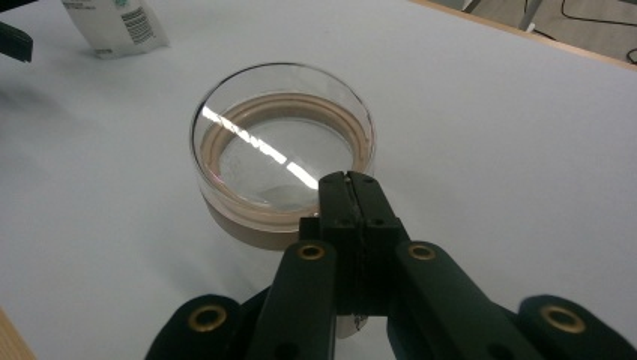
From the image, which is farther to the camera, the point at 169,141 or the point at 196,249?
the point at 169,141

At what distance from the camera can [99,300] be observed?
0.657 feet

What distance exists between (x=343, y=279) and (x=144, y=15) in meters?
0.371

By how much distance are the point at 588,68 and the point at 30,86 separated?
57.1 centimetres

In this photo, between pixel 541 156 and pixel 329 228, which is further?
pixel 541 156

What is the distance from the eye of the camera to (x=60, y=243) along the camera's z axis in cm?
22.3

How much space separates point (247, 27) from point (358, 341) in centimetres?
35.8

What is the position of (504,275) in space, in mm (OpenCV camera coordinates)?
(120, 62, 209)

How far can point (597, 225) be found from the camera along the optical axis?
0.755 feet

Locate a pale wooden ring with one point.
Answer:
(281, 150)

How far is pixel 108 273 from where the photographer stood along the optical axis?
0.210m

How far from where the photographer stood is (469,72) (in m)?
0.336

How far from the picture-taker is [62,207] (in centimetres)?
24.1

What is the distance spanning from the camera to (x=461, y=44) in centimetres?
36.8

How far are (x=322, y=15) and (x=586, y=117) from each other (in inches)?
11.95

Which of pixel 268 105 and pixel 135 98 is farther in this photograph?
pixel 135 98

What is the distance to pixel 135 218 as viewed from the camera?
0.770ft

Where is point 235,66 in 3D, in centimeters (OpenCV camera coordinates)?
(-8.7, -11.9, 34.4)
